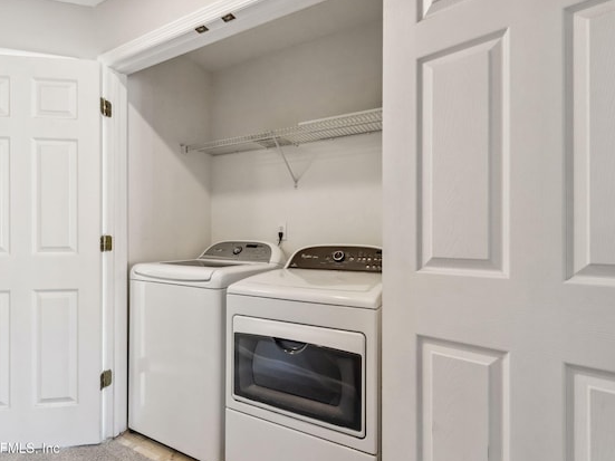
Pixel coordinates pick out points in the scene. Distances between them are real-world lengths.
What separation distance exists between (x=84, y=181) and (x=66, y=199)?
5.2 inches

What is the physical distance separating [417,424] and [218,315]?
3.19ft

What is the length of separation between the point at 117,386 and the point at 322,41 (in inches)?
96.1

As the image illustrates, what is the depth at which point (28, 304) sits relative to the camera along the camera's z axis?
1784 mm

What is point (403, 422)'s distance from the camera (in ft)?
3.44

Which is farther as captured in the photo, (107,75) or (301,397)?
(107,75)

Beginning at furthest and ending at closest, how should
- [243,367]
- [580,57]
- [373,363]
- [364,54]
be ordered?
[364,54] > [243,367] > [373,363] > [580,57]

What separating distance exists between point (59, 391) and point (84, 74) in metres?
1.72

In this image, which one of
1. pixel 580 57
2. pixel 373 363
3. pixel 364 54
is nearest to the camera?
pixel 580 57

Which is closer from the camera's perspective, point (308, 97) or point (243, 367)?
point (243, 367)

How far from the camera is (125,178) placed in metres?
1.98

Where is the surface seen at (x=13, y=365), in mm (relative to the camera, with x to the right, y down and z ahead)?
(-1538, 707, 1760)

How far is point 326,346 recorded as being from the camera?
132 centimetres

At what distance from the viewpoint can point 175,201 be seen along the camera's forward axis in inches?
92.5

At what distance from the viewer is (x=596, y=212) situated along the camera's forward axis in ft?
2.61

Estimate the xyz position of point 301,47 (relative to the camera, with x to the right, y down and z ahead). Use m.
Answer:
(-0.04, -1.23, 2.35)

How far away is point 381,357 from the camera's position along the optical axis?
4.10 feet

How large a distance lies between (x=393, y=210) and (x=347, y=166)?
117 cm

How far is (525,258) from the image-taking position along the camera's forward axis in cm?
86

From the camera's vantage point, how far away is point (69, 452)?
1.78 meters

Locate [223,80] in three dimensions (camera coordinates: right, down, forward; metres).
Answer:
(-0.65, -1.16, 2.67)

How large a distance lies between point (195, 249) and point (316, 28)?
5.52 ft

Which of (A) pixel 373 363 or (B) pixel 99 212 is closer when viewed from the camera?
(A) pixel 373 363
